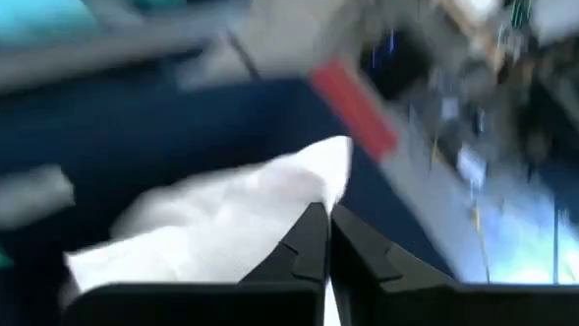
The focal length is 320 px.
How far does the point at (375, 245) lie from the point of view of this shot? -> 7.1 centimetres.
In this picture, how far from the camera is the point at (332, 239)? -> Its depth is about 8.9 centimetres.
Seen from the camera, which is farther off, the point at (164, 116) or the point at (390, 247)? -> I think the point at (164, 116).
